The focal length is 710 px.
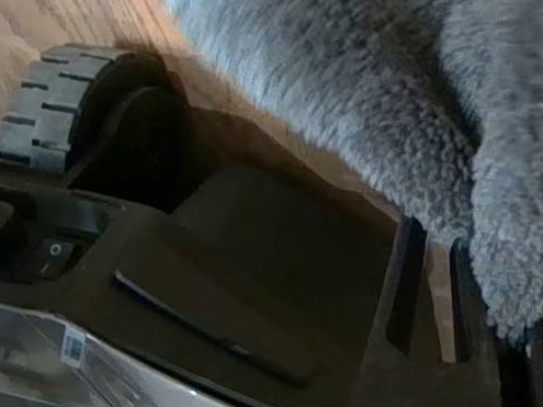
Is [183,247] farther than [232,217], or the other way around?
[232,217]

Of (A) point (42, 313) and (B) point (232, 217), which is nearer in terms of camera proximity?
(A) point (42, 313)

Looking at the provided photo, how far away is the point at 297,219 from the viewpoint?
21.17 inches

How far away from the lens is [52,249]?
1.378 feet

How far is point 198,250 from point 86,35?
0.782ft

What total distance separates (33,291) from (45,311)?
18 mm

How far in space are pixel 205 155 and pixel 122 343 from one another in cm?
25.5

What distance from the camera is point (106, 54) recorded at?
1.651 feet

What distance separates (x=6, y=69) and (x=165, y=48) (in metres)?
0.156

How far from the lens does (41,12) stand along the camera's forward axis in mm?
566

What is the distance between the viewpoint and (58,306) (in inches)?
15.03

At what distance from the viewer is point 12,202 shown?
1.456ft

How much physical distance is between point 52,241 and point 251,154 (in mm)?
200

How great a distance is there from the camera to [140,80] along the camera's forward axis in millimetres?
528

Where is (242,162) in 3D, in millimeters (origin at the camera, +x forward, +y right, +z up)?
(595, -21, 34)

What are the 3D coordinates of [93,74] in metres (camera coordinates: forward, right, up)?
(0.484, -0.110, 0.084)

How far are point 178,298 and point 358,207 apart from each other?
0.725 feet

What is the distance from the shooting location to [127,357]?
0.376 meters

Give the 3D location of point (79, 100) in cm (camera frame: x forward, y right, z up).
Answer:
(47.7, -11.6, 6.6)

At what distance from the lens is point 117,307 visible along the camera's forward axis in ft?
1.261
